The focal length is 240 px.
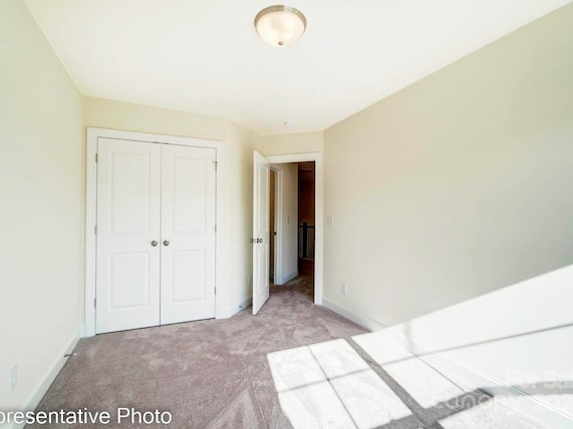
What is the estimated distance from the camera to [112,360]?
2102mm

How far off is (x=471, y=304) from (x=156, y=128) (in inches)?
135

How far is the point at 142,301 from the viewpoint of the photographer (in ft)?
8.90

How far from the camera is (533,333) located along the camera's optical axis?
1.48m

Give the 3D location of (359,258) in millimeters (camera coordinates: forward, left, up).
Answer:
(2830, -859, -510)

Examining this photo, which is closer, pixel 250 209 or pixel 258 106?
pixel 258 106

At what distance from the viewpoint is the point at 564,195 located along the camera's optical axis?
1383mm

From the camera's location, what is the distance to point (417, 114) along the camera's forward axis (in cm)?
216

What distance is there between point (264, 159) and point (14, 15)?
2378 mm

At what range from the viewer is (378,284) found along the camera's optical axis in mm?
2576

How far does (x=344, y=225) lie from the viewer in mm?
3048

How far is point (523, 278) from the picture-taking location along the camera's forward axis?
1.53m

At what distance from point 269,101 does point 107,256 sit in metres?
2.38

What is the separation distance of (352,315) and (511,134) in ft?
7.42

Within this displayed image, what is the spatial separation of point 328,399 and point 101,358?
6.44 feet

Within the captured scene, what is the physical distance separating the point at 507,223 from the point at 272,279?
3.69m

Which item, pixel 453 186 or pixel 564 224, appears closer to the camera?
pixel 564 224

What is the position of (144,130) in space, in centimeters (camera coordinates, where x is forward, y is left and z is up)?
(271, 159, 94)

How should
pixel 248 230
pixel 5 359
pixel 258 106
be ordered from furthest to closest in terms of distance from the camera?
1. pixel 248 230
2. pixel 258 106
3. pixel 5 359

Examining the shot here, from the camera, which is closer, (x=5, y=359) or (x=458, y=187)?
(x=5, y=359)

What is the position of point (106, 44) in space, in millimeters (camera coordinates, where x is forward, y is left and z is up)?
(1737, 1281, 1215)

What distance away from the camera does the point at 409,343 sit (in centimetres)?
221

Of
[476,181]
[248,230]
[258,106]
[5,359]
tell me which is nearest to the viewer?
[5,359]
